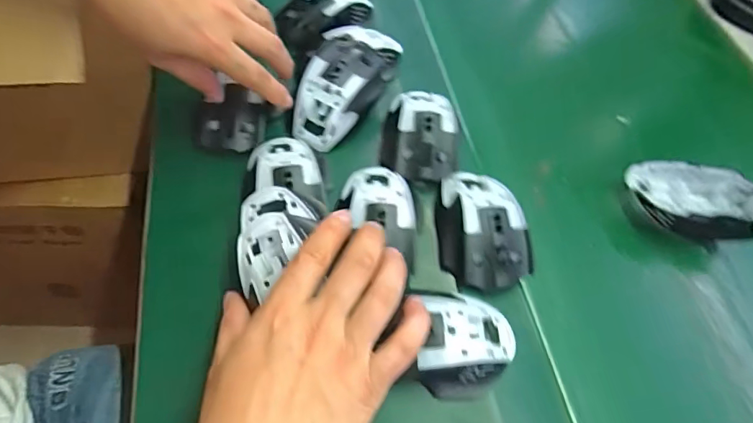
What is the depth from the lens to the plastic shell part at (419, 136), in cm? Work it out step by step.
Edge pixels: (419, 90), (419, 181)
Physical size across the line of sight ≈ 8.6 cm
Size in pixels = 181 - 90 = 91 px
Focal length ≈ 480 px
Depth = focal length * physical size / size in pixels = 480 * 8.6 / 91 = 45.4 cm
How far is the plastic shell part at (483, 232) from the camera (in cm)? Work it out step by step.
Edge pixels: (483, 175), (483, 293)
Physical size across the line of sight ≈ 10.0 cm
Size in pixels = 293 - 175 = 118 px
Depth = focal length * physical size / size in pixels = 480 * 10.0 / 118 = 40.7 cm
